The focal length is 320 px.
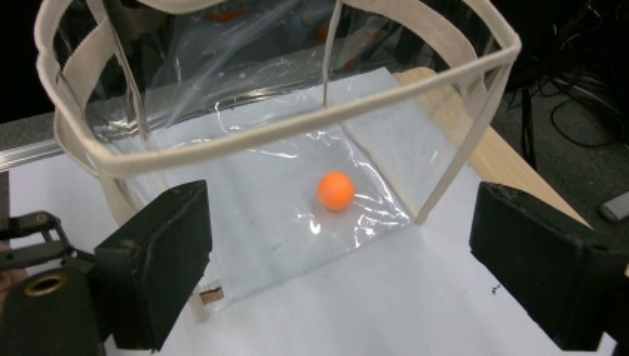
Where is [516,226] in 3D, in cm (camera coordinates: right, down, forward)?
(4.8, 1.2, 7.6)

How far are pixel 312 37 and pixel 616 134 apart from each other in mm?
1649

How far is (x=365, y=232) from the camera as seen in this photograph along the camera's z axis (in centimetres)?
34.5

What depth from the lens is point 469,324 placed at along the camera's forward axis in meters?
0.30

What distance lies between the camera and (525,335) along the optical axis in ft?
0.97

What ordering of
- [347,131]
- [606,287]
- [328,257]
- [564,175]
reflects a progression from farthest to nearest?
[564,175], [347,131], [328,257], [606,287]

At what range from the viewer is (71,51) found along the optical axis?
8.27 inches

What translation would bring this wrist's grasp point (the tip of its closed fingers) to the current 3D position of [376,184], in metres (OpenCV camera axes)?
(0.064, 0.002, 0.268)

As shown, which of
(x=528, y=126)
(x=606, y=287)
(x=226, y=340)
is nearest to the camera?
(x=606, y=287)

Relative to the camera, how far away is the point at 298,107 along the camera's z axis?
0.43 m

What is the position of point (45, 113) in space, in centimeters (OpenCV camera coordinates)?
(-95.3, -22.7, 113.4)

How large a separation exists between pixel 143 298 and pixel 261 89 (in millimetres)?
384

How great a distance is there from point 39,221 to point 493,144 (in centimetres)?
50.6

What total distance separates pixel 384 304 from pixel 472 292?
90 millimetres

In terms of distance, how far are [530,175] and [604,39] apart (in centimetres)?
155.8

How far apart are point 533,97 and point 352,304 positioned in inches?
63.00

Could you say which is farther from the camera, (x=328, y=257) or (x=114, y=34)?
(x=328, y=257)

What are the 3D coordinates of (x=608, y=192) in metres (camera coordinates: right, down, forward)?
(1.110, 0.055, 1.205)

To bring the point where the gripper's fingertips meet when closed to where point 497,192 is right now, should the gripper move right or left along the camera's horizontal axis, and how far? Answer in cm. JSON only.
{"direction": "right", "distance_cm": 3.9}

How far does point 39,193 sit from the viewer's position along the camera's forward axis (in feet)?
1.11

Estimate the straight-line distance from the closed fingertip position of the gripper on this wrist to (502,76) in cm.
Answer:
16.5

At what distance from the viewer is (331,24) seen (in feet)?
1.06

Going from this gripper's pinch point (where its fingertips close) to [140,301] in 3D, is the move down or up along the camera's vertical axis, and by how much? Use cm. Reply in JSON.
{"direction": "down", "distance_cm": 1.7}

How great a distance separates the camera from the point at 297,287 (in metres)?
0.31

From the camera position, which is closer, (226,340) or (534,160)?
(226,340)

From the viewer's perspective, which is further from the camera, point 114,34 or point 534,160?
point 534,160

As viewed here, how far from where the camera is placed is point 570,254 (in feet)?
0.21
